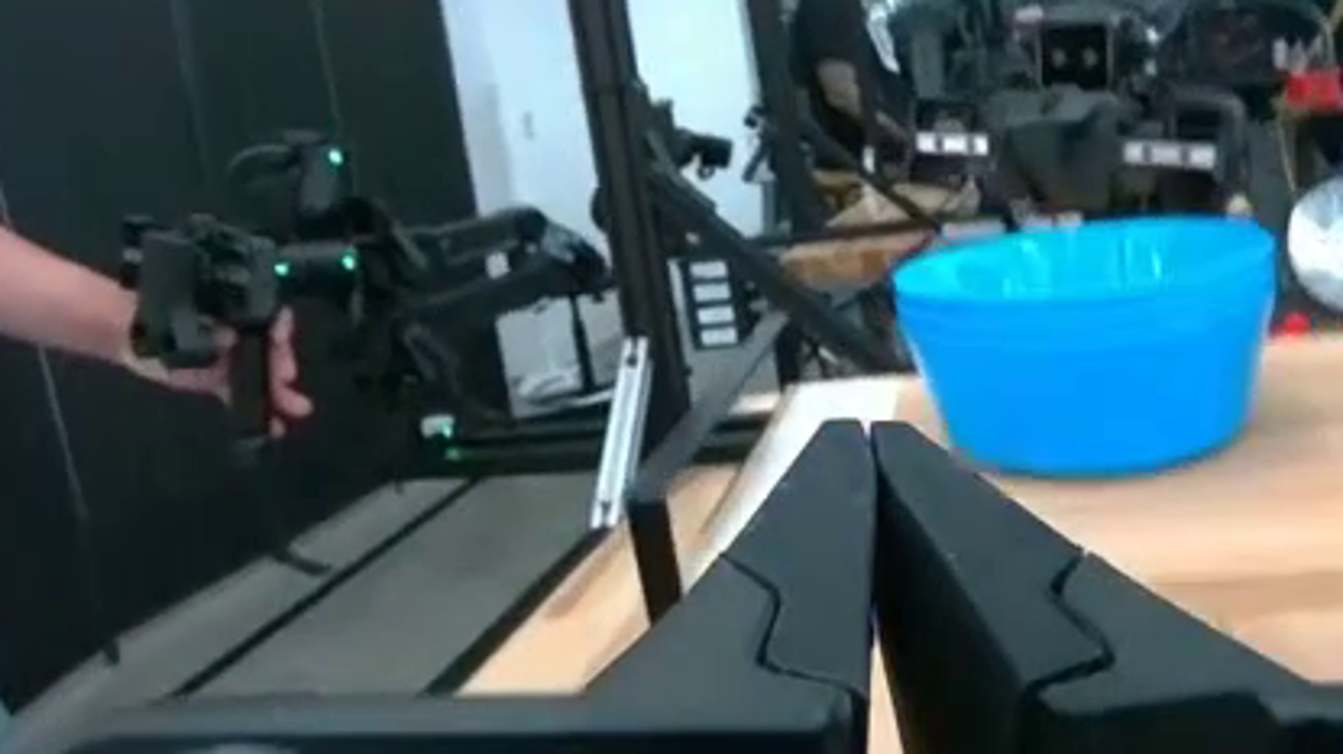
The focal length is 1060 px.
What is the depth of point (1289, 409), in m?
0.348
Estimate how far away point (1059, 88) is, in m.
0.591
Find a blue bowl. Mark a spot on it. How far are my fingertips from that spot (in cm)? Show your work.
Where the fingertips would meet: at (890, 482), depth ≈ 10.9 cm
Blue bowl: at (1092, 380), depth ≈ 30.2 cm
Forward = object depth - fingertip depth = 30.2 - 10.9 = 19.3 cm
Right of the fingertips ≈ 7.7 cm
Down from the fingertips ≈ 0.4 cm
Distance = √(forward² + right² + down²) = √(19.3² + 7.7² + 0.4²) = 20.8 cm
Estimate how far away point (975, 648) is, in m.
0.071
